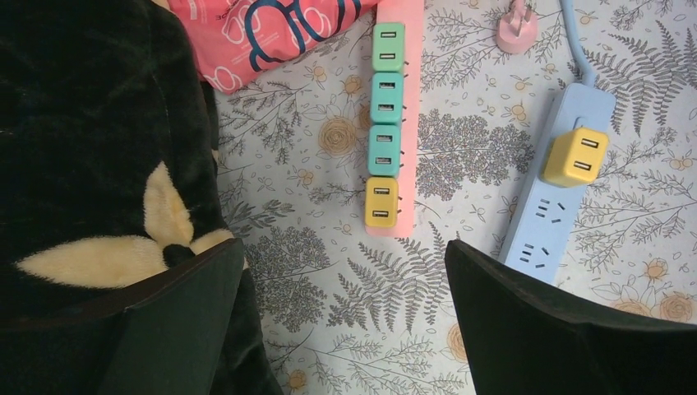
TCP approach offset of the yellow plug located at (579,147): 12.0 cm
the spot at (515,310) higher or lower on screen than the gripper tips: lower
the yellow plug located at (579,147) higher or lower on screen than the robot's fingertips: higher
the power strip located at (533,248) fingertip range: 22.9 cm
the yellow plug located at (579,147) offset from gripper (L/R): right 17.6 cm
